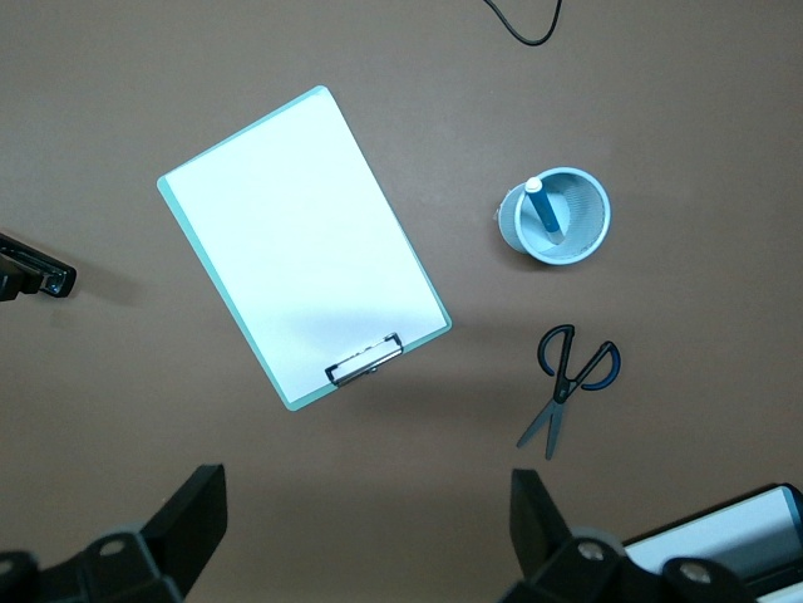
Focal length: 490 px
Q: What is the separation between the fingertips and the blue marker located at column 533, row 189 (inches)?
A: 13.4 in.
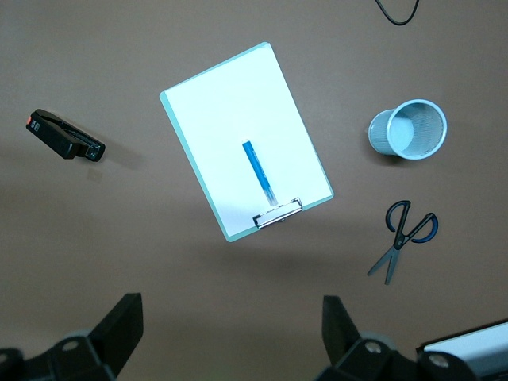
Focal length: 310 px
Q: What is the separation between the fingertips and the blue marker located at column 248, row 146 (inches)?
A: 16.6 in.
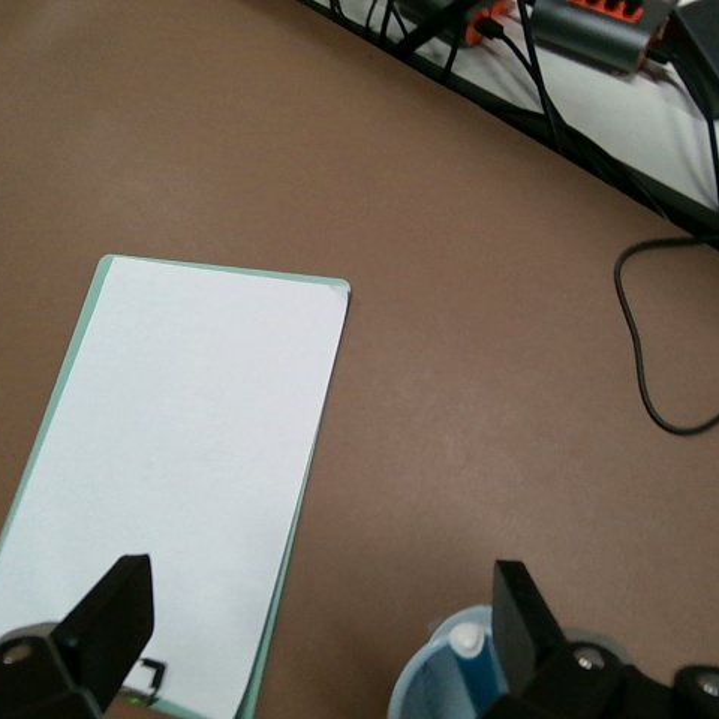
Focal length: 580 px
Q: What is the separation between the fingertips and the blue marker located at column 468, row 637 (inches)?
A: 4.4 in.
